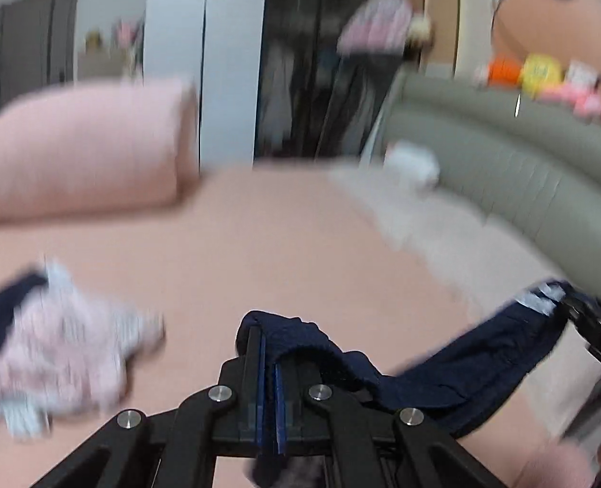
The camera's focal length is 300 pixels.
[request] Checking: how far is the spot at pixel [418, 357] from the rolled pink quilt @ [87, 157]? Roughly is fine. Tell me briefly.
[reply] Straight line: 36 inches.
[request] Work out how far the spot at pixel [287, 146] is from the camera's viewpoint. Roughly is fine. Tell me briefly.
[reply] Maybe 86 inches.
[request] Let me know the depth of the pink bed @ [273, 252]. Roughly is fine. Answer in a sentence.
[reply] That's 29 inches.
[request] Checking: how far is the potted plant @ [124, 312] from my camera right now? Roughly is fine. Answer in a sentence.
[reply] I don't see a potted plant.
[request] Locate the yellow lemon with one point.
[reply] I don't see a yellow lemon.
